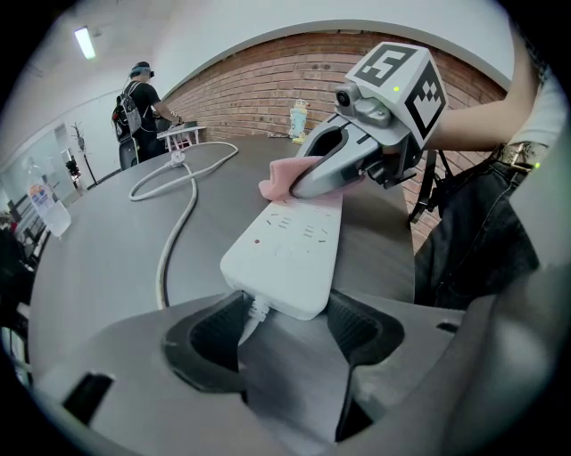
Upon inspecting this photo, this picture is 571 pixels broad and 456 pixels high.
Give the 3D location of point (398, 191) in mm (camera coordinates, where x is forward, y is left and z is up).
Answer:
(317, -332, 99)

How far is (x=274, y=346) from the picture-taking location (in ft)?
0.264

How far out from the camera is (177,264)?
117 millimetres

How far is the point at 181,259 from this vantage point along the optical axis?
0.399ft

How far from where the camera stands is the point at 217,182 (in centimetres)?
24.5

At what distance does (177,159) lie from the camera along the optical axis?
0.281 meters

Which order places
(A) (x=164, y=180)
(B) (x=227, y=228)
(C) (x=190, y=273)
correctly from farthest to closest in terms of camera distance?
(A) (x=164, y=180)
(B) (x=227, y=228)
(C) (x=190, y=273)

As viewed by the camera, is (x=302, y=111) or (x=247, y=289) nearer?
(x=247, y=289)

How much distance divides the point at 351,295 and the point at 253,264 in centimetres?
7.1

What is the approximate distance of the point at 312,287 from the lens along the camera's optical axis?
8.9cm

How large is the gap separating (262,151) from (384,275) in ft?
1.564

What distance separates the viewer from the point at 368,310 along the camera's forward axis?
0.179ft

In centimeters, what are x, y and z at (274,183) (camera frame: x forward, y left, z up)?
(14.1, 1.1, 4.5)

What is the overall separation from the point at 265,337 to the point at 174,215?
0.644 feet

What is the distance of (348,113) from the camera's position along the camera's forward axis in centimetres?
11.6

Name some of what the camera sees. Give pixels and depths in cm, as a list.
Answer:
- cloth (284, 181): 14.2 cm

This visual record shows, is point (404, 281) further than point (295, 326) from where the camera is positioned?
Yes

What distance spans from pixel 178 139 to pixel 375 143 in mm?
2146
